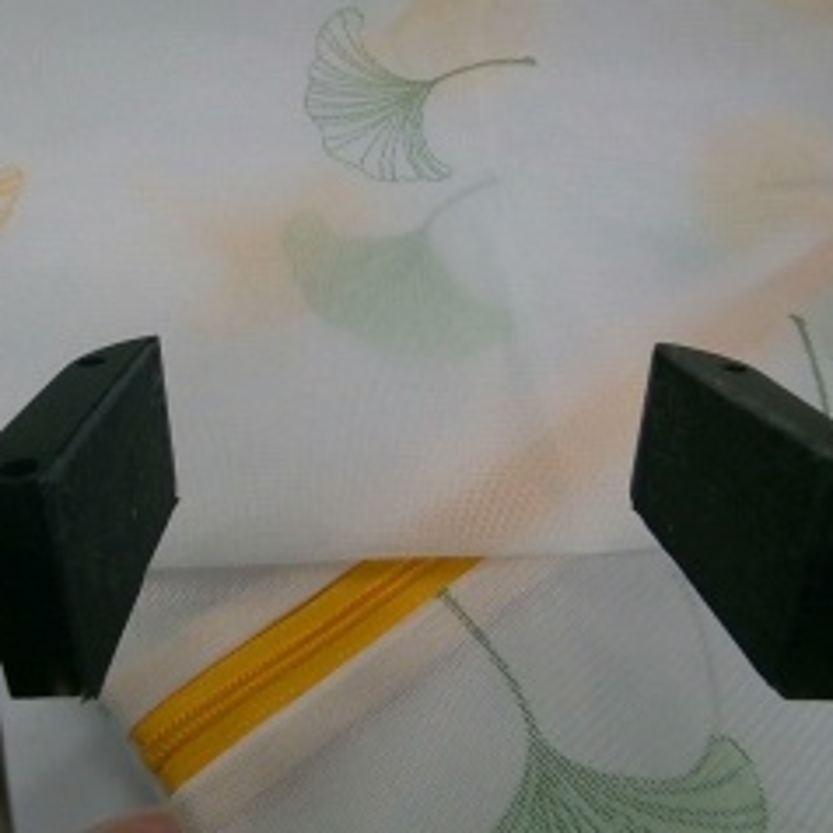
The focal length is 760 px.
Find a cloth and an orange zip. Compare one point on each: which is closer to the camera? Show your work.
Cloth: at (365, 309), depth ≈ 16.3 cm
Orange zip: at (313, 652), depth ≈ 12.4 cm
Comparison: 12.4 < 16.3
Answer: orange zip
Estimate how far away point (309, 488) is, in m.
0.14
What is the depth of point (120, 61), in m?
0.21
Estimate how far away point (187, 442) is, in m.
0.14
